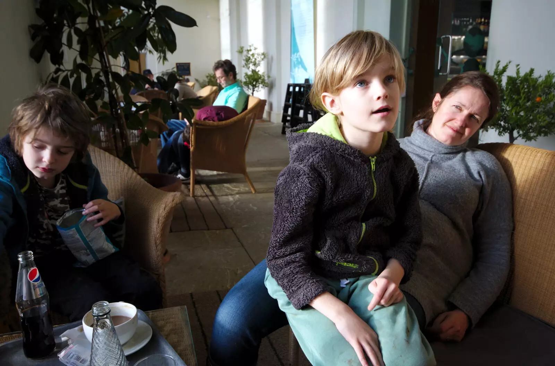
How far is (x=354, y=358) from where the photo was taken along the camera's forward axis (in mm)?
866

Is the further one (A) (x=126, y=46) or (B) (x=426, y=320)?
(A) (x=126, y=46)

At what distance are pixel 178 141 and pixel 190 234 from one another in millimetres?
1512

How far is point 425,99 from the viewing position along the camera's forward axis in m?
4.07

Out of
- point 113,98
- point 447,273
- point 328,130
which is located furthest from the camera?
point 113,98

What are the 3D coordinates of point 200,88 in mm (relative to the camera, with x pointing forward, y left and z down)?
(12953, 2363, -2904)

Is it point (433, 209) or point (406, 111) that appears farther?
point (406, 111)

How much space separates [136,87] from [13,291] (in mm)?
1358

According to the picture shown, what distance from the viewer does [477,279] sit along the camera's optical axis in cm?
121

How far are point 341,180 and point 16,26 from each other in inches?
81.5

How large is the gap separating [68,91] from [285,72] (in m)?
7.08

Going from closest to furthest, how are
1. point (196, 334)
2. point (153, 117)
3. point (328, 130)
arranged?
point (328, 130) → point (196, 334) → point (153, 117)

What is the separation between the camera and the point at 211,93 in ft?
20.0

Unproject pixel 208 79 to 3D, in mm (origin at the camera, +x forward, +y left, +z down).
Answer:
(12133, 1964, -2979)

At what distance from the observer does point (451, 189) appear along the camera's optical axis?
1.28 metres

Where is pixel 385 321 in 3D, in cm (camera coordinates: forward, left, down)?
(89, -23, 29)

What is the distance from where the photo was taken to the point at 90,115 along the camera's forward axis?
2.22 metres

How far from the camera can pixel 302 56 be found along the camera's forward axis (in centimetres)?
730

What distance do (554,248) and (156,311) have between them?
1079mm

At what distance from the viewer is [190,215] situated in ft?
10.7

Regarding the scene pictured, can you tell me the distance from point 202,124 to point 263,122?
5.65 meters

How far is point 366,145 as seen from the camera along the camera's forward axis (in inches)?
40.3
